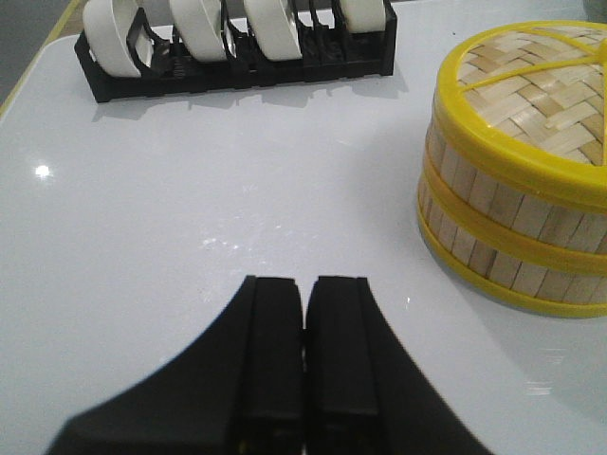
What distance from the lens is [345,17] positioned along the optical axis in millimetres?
606

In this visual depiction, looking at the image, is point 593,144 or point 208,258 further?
point 208,258

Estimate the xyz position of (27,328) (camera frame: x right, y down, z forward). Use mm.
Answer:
(-229, 101, 387)

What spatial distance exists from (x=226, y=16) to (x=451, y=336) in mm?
526

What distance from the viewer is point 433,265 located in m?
0.408

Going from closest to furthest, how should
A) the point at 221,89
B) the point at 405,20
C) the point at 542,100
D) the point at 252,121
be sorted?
1. the point at 542,100
2. the point at 252,121
3. the point at 221,89
4. the point at 405,20

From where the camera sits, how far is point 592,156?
285mm

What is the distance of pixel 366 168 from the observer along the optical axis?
1.652ft

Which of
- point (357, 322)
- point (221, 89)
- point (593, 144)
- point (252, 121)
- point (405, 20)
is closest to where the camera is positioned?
point (357, 322)

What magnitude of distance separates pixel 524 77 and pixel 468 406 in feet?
0.772

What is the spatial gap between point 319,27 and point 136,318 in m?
0.486

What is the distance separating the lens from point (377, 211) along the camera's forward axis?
0.456 meters

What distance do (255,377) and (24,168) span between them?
55.9 centimetres

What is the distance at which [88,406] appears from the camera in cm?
33.9

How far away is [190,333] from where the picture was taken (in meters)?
0.373

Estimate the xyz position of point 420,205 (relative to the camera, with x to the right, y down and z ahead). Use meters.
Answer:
(0.108, -0.001, 0.430)

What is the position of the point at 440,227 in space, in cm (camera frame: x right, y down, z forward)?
(11.6, 1.8, 39.5)

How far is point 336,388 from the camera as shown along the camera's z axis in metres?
0.077

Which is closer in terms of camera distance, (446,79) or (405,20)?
(446,79)

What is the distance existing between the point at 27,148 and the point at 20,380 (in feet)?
1.029

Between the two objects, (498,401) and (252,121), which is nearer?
(498,401)

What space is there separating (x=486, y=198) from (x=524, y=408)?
0.146 meters

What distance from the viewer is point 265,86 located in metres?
0.632
